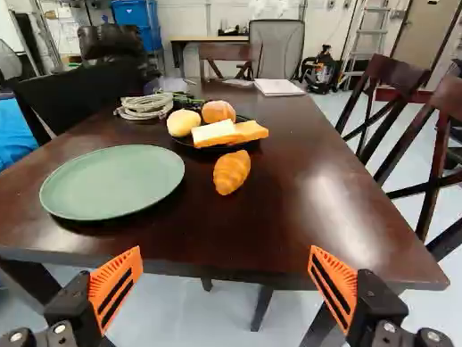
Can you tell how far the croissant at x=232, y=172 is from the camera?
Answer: About 0.386 m.
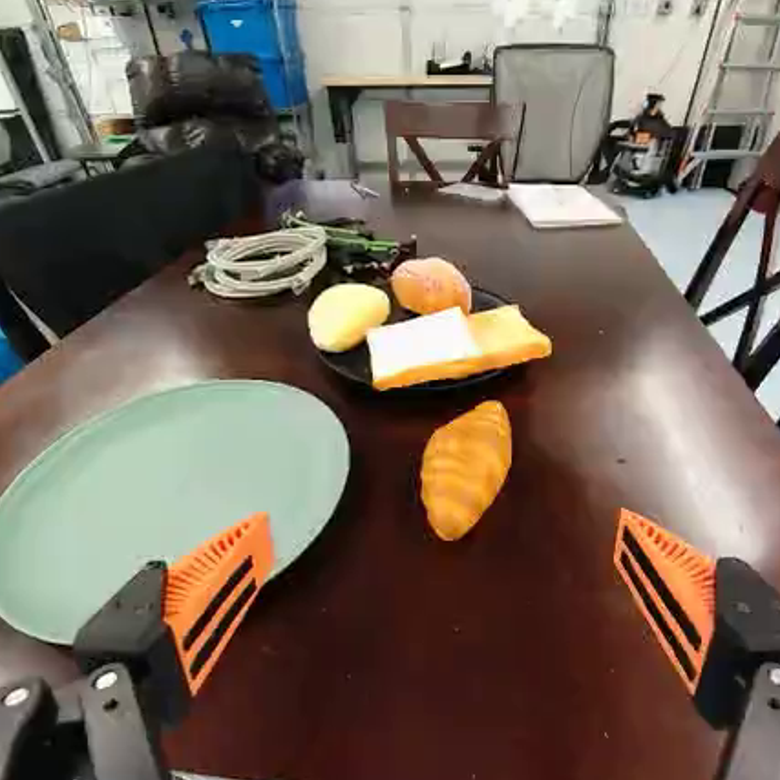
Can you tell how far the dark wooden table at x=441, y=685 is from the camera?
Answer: About 0.243 m.
